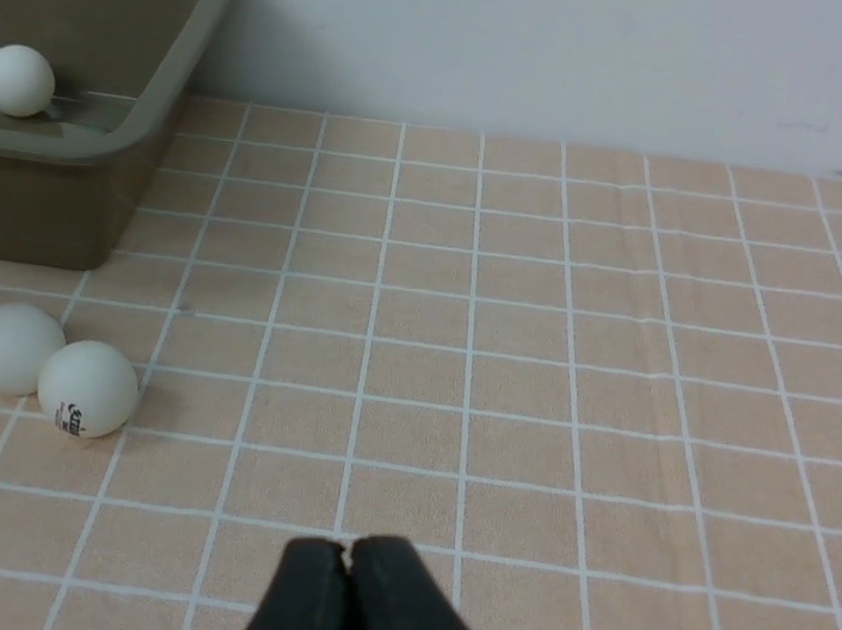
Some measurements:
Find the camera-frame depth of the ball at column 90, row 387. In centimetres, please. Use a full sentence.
The estimated depth of the ball at column 90, row 387 from the camera is 43.6 cm.
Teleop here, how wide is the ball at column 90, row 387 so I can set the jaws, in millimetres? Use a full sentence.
From the image, the width of the ball at column 90, row 387 is estimated at 38 mm.
